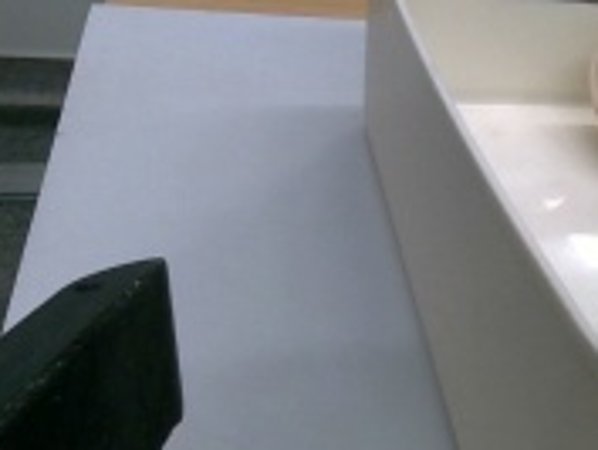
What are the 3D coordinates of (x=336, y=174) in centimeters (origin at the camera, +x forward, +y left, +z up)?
(30.3, -1.6, 2.1)

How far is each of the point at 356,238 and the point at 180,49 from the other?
161 mm

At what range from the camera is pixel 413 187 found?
218 mm

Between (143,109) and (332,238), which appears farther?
(143,109)

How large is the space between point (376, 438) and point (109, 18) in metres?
0.28

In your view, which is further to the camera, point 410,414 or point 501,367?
point 410,414

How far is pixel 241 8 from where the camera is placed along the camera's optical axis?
0.47 meters

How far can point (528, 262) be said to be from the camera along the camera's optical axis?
0.406 feet

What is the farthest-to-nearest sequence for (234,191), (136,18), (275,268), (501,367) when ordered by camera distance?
(136,18)
(234,191)
(275,268)
(501,367)

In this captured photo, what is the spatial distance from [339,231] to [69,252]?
0.301 ft

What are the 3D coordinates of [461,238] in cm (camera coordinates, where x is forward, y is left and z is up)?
(16.5, -3.7, -0.3)

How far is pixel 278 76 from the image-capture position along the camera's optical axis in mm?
365

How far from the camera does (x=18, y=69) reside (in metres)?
1.48

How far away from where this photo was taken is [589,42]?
0.34 m

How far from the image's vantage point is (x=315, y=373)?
0.727ft

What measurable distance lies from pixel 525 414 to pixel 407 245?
11.5cm

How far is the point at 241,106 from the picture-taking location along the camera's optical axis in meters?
0.34

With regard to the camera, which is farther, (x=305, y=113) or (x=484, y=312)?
(x=305, y=113)

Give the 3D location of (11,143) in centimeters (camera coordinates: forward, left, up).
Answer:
(138.0, 48.9, 14.0)

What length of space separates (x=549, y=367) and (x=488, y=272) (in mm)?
31

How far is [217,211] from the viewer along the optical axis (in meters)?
0.28

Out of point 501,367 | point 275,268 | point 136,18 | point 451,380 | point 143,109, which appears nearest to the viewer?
point 501,367

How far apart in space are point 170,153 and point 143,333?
22.3 centimetres
